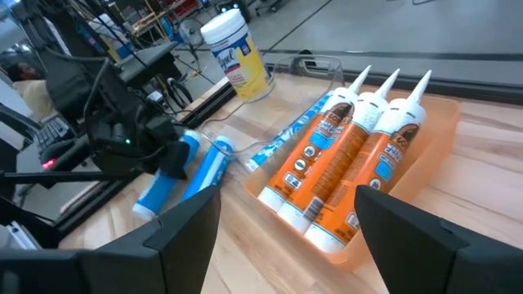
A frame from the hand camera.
range to the orange Gorilla sealant tube at (286,180) (millimeters): 370
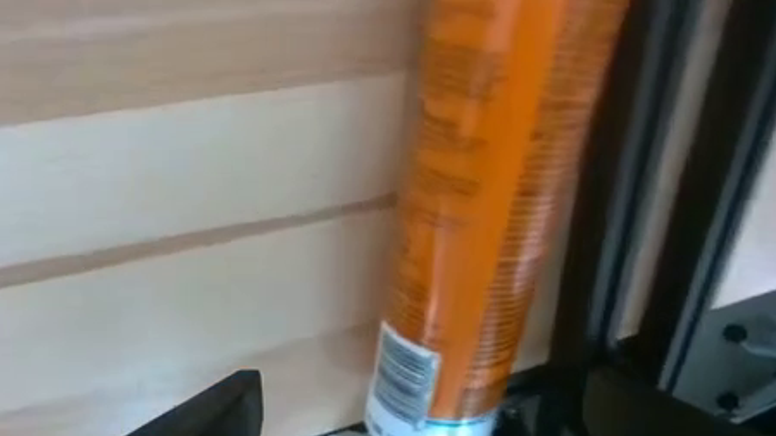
range to the orange Gorilla sealant tube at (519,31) (millimeters): 134
